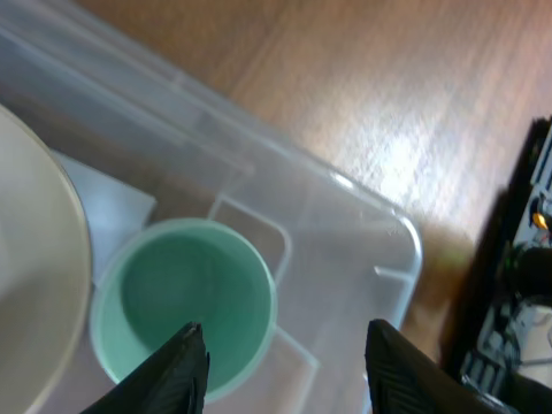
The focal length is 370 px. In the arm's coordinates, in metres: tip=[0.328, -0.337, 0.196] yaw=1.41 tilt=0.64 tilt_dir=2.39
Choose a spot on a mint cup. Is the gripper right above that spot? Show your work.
Mint cup: pixel (188, 275)
Going straight down, the gripper lands at: (188, 270)
Gap right in the picture ≈ -0.001 m
Gap up in the picture ≈ -0.003 m
Picture right, in the arm's axes = (cos(yaw), sin(yaw)) = (cos(1.41), sin(1.41)) = (0.160, 0.987)
Picture up, in the arm's axes = (-sin(yaw), cos(yaw)) = (-0.987, 0.160)
Move = gap right × picture right + gap up × picture up = -0.001 × (0.160, 0.987) + (-0.003) × (-0.987, 0.160) = (0.003, -0.001) m
New position = tip + move = (0.328, -0.337) + (0.003, -0.001) = (0.331, -0.338) m
Distance to move = √(0.003² + (-0.001)²) = 0.003 m
Lined up (within 0.02 m)? 0.003 < 0.02, so yes
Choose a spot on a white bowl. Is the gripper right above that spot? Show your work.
White bowl: pixel (6, 254)
Going straight down, the gripper lands at: (188, 270)
Gap right in the picture ≈ -0.106 m
Gap up in the picture ≈ 0.013 m
Picture right, in the arm's axes = (cos(yaw), sin(yaw)) = (cos(1.41), sin(1.41)) = (0.160, 0.987)
Picture up, in the arm's axes = (-sin(yaw), cos(yaw)) = (-0.987, 0.160)
Move = gap right × picture right + gap up × picture up = -0.106 × (0.160, 0.987) + 0.013 × (-0.987, 0.160) = (-0.030, -0.103) m
New position = tip + move = (0.328, -0.337) + (-0.030, -0.103) = (0.298, -0.440) m
Distance to move = √((-0.030)² + (-0.103)²) = 0.107 m
Lined up (within 0.02 m)? 0.107 ≥ 0.02, so no
